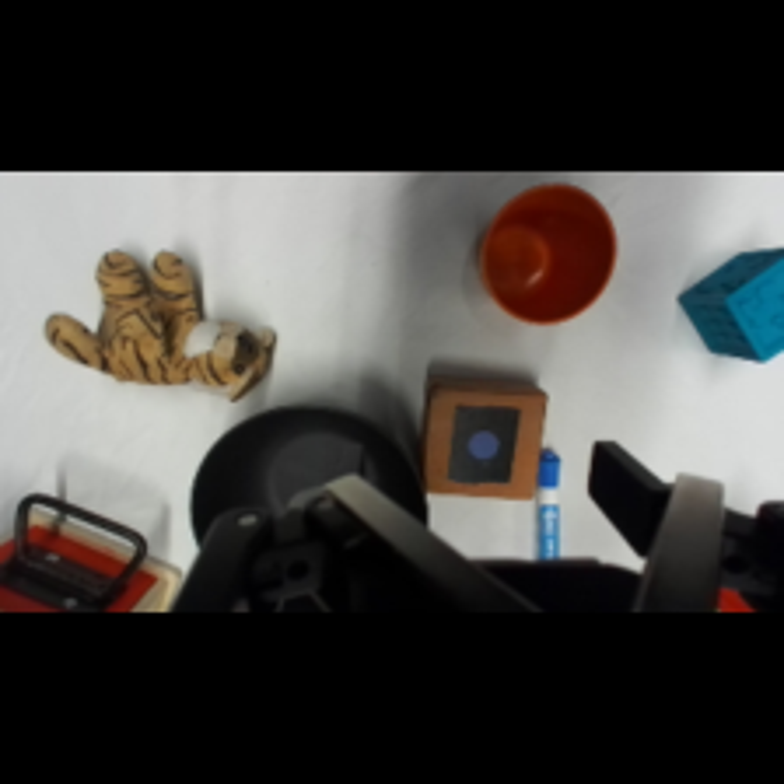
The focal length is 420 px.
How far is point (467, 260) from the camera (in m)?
0.329
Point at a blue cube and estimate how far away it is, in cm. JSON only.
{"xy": [743, 306], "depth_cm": 28.1}
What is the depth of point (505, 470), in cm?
32.7
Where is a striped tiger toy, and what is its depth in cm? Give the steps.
Location: (159, 334)
Edge pixels: (152, 382), (175, 258)
Size in the image = √((175 - 152)² + (382 - 258)²) = 126 px
True size ≈ 9.0 cm
Depth = focal length · true size / size in the image = 420 · 9.0 / 126 = 30.0 cm
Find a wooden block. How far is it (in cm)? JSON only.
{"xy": [484, 439], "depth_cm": 32.2}
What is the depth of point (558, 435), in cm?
35.8
